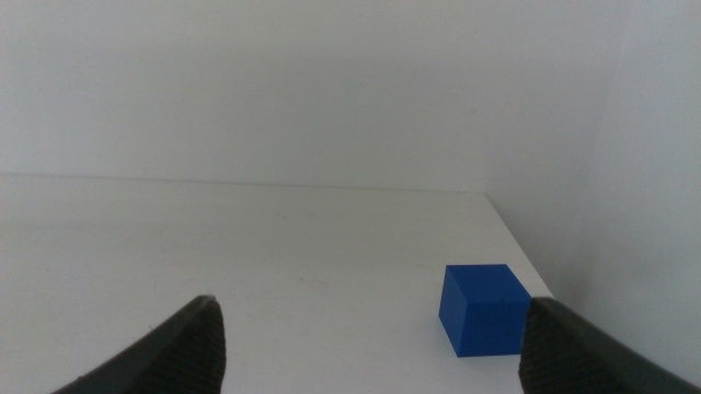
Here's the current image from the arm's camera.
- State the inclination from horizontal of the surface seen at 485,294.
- 0 degrees
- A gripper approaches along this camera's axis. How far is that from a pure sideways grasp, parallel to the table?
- 24 degrees
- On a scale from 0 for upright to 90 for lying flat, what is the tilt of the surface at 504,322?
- 2 degrees
